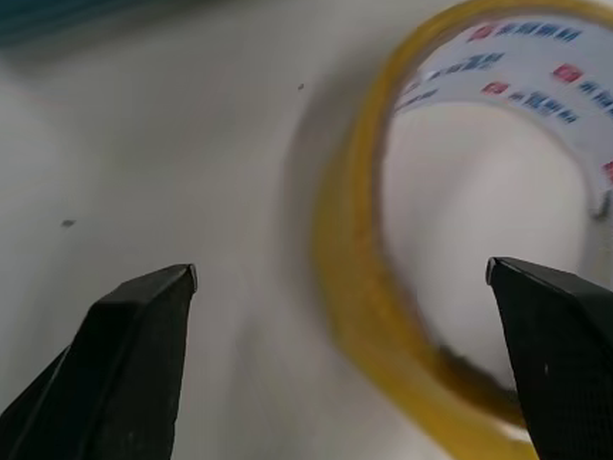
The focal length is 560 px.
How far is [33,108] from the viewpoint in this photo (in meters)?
0.13

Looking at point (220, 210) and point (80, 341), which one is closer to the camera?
point (80, 341)

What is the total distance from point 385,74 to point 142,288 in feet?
0.20

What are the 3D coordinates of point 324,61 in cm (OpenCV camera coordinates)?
(0.5, -4.3, 14.4)

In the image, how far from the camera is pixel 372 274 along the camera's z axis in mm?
100

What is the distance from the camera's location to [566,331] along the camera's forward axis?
0.07 m

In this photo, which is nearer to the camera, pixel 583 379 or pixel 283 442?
pixel 583 379

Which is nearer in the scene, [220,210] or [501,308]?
[501,308]

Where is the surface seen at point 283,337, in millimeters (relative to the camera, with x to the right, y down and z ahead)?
(-5, 24, 128)

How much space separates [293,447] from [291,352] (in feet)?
0.07

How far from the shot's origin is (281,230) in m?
0.13

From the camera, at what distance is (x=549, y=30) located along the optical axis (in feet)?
0.42

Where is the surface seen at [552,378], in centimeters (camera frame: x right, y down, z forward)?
(3.5, 2.1, 7.7)

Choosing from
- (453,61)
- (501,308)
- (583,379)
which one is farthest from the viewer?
(453,61)

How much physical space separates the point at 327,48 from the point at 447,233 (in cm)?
5.7

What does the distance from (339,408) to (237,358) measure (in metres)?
0.03

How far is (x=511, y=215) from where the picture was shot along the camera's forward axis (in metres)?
0.15

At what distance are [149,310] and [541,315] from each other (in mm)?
57

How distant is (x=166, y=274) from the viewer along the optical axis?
94mm

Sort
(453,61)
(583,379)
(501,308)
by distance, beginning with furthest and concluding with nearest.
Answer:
(453,61)
(501,308)
(583,379)

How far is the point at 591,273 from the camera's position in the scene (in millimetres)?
151

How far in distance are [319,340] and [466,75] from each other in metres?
0.07

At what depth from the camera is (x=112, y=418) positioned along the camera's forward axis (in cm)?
6.2
